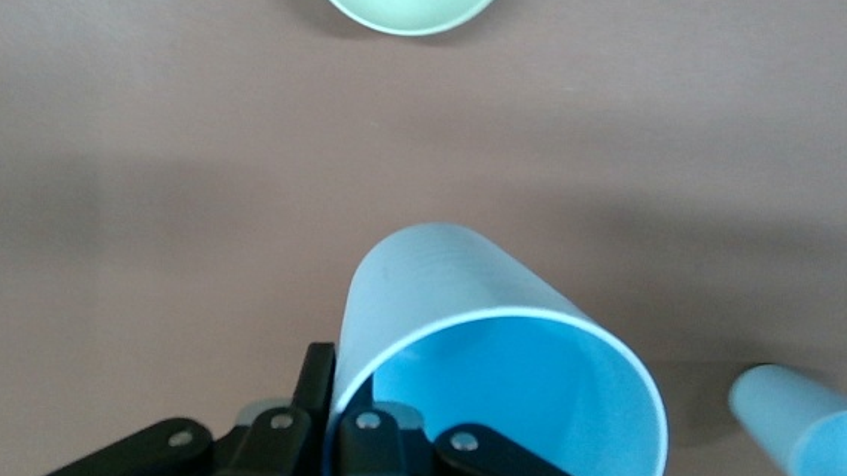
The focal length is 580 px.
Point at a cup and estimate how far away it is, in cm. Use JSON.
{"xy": [462, 336], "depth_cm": 20.7}
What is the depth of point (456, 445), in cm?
10.8
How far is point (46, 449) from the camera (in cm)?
45.9
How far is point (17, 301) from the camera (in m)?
0.43
